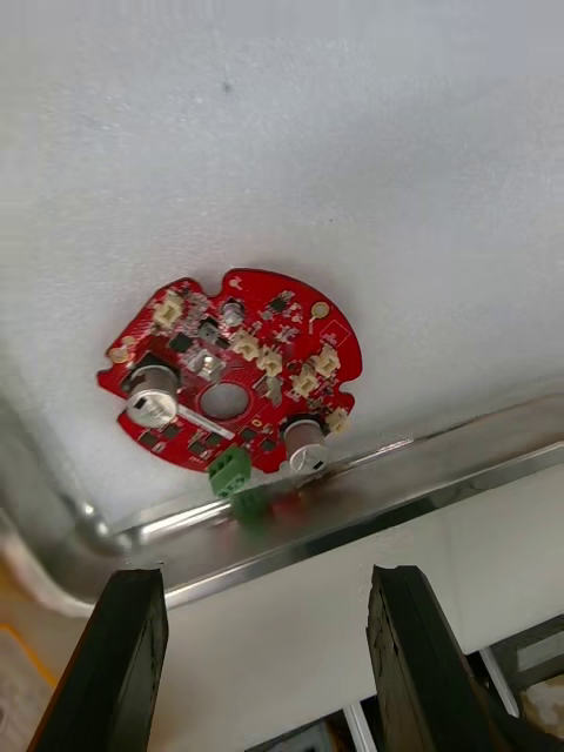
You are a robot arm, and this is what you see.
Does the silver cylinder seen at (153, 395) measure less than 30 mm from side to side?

Yes

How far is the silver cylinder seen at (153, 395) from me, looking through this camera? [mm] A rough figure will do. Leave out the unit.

145

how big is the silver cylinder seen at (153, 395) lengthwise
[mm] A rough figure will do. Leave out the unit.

20

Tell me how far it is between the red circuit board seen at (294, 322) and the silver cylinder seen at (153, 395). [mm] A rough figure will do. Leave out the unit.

52

